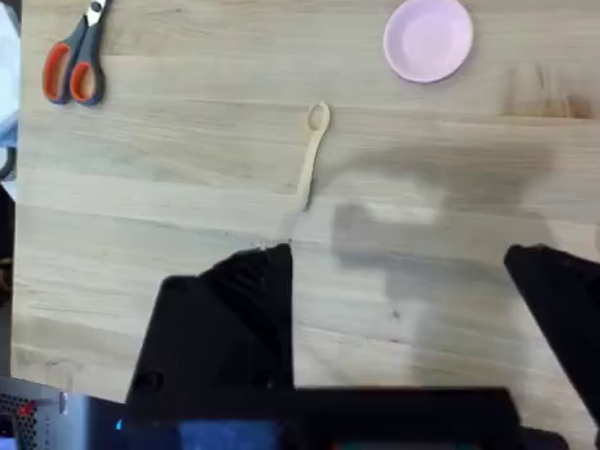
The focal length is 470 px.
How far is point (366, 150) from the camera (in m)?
0.46
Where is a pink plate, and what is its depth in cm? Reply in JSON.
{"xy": [428, 34], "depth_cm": 43.0}
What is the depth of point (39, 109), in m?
0.56
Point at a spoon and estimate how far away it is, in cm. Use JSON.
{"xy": [318, 119], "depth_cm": 47.0}
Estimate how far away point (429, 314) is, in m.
0.45
